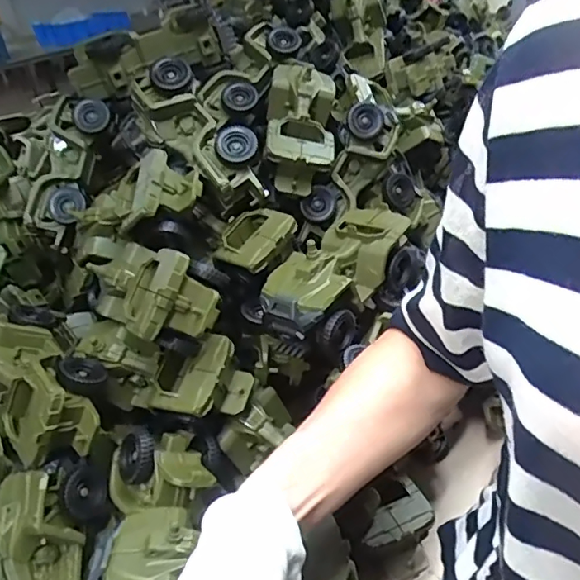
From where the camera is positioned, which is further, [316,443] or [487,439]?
[487,439]

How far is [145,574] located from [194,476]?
0.264ft

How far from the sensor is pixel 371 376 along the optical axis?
39.0cm

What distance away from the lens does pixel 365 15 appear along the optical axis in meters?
0.829

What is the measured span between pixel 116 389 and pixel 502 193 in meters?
0.409

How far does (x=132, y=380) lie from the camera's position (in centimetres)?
53.0

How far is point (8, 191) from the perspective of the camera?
736 mm

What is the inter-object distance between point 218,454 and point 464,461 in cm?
29.1

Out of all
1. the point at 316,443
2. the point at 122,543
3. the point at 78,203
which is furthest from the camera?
the point at 78,203

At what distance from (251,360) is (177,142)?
0.248m

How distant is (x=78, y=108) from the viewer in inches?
24.69

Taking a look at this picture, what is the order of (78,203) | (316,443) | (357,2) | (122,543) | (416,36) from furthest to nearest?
1. (416,36)
2. (357,2)
3. (78,203)
4. (122,543)
5. (316,443)

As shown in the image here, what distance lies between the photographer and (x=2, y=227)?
662 mm

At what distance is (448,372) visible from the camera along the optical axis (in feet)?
1.302

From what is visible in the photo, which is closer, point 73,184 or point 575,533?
point 575,533

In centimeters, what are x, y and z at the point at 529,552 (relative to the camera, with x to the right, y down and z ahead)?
(11.2, 12.3, 25.2)

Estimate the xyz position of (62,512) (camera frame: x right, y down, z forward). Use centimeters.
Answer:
(-19.8, 19.3, 46.7)

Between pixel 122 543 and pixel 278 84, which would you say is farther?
pixel 278 84

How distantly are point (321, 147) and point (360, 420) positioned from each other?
346 mm

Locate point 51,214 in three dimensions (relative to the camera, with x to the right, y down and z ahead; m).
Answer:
(-0.278, -0.088, 0.626)

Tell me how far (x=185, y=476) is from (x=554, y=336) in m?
0.315

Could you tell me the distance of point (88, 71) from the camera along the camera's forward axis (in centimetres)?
61.7

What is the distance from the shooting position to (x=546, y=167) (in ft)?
0.745
